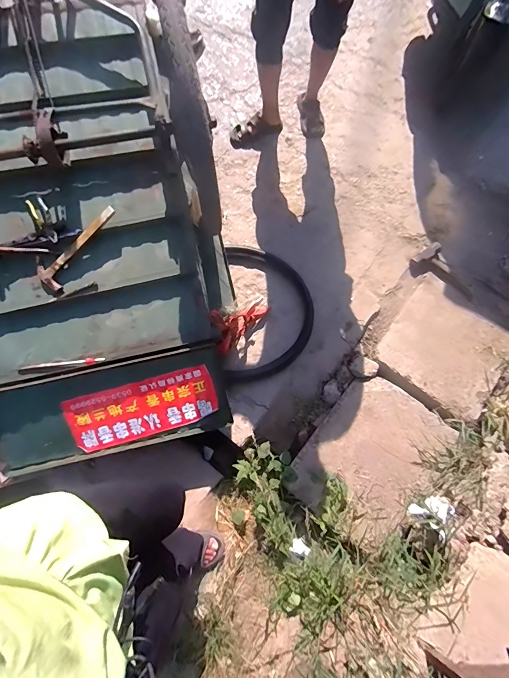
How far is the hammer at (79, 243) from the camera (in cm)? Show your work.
Edge pixels: (110, 205), (52, 294)
True size parallel to the image plane ≈ 35.7 cm
Size in the image = √((110 − 52)² + (294 − 205)²) = 106 px
Focal length ≈ 350 px
Distance from the camera = focal length × true size ÷ size in the image = 350 × 35.7 ÷ 106 = 117.9 cm
